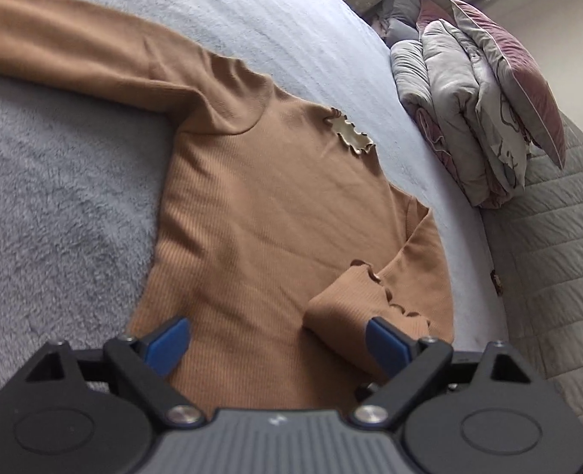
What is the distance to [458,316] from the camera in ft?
1.611

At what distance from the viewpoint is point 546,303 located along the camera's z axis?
0.740 metres

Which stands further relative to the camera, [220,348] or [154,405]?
[220,348]

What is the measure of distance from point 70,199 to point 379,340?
16.4 cm

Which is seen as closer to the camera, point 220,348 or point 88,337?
point 88,337

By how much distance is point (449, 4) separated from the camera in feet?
5.278

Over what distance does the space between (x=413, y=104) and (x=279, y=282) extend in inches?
31.90

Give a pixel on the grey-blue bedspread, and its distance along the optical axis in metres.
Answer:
[44,200], 0.125 metres

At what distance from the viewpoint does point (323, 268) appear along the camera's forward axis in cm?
26.0

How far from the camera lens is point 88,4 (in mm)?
167

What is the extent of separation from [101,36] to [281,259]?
0.217 m

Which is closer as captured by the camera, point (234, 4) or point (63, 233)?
point (63, 233)

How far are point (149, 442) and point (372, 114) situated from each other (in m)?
0.599

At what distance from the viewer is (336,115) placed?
1.246ft

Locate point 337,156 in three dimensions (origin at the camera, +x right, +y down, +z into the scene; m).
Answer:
(0.053, -0.092, 0.358)

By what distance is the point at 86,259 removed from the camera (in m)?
0.134

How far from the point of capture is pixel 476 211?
39.62 inches

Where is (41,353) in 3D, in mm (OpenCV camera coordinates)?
(-77, 36, 72)
